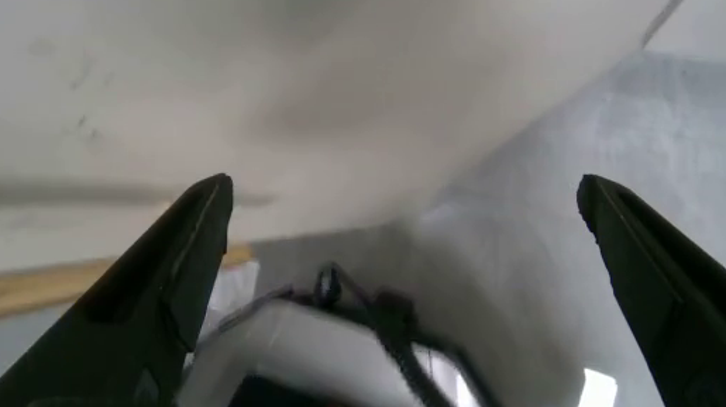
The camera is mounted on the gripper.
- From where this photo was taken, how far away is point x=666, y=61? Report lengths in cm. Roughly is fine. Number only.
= 63
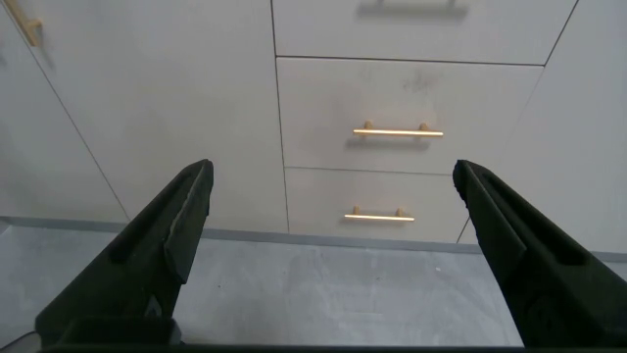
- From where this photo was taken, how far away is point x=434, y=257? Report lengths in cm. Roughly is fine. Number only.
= 78
